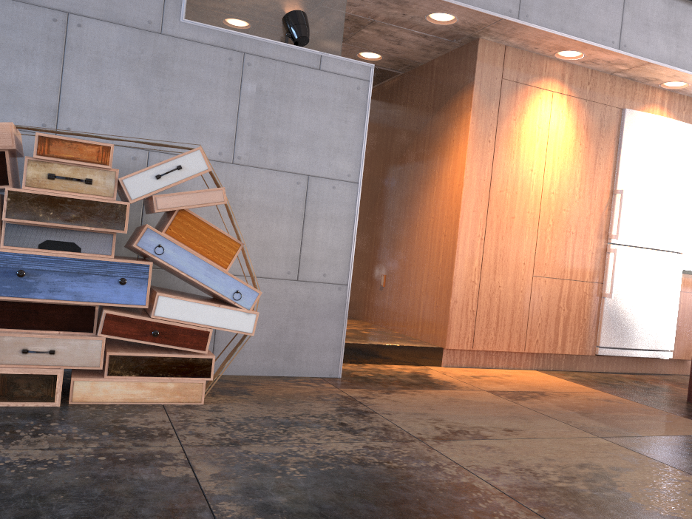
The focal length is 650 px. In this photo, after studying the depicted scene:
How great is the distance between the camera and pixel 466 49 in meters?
5.48

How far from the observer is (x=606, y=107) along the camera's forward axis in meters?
5.84

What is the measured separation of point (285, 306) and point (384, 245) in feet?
8.10

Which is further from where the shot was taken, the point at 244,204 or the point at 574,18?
the point at 574,18

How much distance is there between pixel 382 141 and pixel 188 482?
16.8 feet

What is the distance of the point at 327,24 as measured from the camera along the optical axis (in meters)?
4.43

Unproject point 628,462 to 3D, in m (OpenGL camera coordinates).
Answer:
(1.34, -0.96, -3.05)

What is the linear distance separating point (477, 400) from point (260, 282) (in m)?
1.58

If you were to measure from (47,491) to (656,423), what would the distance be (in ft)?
11.3

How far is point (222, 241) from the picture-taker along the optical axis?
345 centimetres

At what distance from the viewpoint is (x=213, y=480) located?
232 centimetres

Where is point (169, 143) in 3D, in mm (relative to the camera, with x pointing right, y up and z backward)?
(-1060, 700, -3991)

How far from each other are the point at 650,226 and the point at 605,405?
2341 millimetres

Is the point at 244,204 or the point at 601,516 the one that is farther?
the point at 244,204

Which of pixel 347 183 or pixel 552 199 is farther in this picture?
pixel 552 199

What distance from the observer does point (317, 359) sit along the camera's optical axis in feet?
14.4

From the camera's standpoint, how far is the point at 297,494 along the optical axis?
7.41ft

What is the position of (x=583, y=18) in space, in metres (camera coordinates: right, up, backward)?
(1.87, 1.89, -5.09)

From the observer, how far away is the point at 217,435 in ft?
9.36

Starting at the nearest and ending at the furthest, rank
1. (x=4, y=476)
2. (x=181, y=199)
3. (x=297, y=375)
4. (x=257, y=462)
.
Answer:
(x=4, y=476), (x=257, y=462), (x=181, y=199), (x=297, y=375)

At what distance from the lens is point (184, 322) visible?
3348 millimetres

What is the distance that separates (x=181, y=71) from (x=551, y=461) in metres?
3.01

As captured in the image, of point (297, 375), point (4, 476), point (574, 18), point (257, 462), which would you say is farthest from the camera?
point (574, 18)
